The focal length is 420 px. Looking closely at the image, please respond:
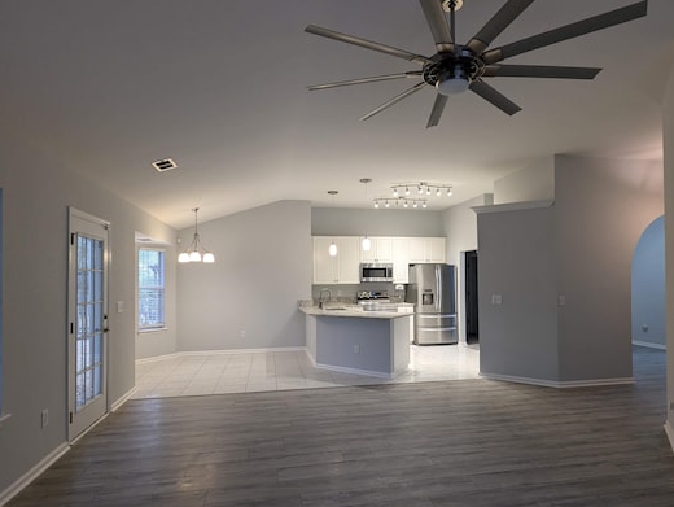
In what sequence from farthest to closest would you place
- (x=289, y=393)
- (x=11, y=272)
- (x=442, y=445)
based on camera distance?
(x=289, y=393), (x=442, y=445), (x=11, y=272)

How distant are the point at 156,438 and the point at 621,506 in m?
3.54

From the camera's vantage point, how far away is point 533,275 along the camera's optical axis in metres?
5.24

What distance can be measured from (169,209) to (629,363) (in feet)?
21.4

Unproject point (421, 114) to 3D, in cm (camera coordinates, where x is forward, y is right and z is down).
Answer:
(379, 76, -123)

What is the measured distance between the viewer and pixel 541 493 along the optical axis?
257 centimetres

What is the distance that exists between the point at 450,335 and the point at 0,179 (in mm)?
7436

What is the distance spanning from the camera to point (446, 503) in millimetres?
2484

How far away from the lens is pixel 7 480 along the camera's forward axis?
8.84ft

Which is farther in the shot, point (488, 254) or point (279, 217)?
point (279, 217)

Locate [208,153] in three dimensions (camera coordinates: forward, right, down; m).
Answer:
(4.26, -1.27, -0.98)

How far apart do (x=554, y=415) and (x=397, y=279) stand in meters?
4.89

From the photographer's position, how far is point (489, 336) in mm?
5577

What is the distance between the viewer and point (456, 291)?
8500 millimetres

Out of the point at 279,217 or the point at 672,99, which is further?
the point at 279,217

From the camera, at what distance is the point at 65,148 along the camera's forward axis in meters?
3.29

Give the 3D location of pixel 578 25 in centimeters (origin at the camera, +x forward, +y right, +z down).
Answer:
(171, 98, -92)

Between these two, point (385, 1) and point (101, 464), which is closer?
point (385, 1)

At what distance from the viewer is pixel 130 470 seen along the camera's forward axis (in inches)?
121

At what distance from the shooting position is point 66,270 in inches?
142

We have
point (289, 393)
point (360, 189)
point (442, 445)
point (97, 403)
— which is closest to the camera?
point (442, 445)

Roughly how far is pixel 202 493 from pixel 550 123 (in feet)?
14.2

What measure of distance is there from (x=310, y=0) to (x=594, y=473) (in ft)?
11.4
